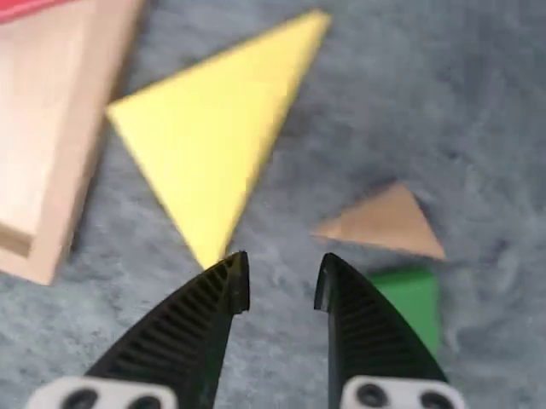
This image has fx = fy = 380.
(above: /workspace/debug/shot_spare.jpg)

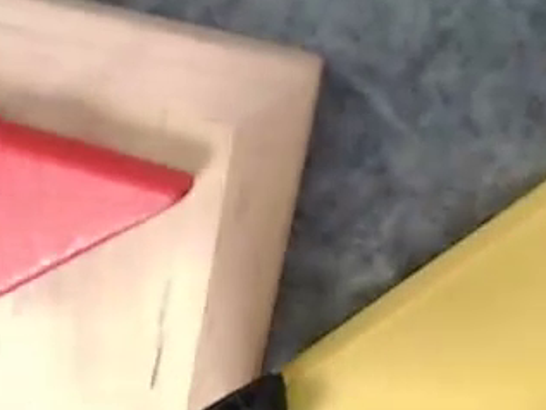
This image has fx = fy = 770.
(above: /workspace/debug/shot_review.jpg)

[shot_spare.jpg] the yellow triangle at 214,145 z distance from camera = 13.0 cm
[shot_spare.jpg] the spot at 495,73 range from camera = 12.2 cm
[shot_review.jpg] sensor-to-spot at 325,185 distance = 11.7 cm
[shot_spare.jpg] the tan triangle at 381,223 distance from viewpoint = 13.6 cm
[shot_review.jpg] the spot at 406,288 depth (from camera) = 11.6 cm
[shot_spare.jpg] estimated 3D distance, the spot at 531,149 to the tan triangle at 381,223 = 5.6 cm
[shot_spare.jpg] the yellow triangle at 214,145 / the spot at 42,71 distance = 6.0 cm
